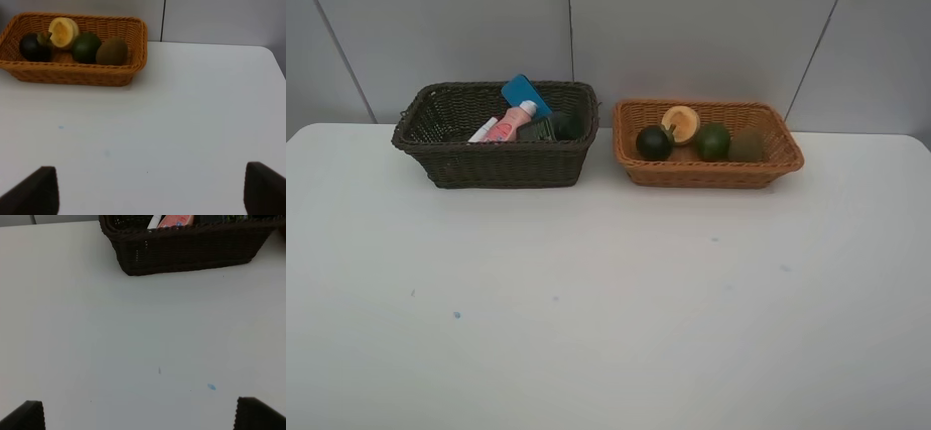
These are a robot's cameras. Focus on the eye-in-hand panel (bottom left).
left or right for the dark brown basket at pixel (186,252)
Answer: Right.
Would the dark brown basket at pixel (186,252) remain out ahead of the end effector after it moves 90 cm forward? Answer yes or no.
Answer: No.
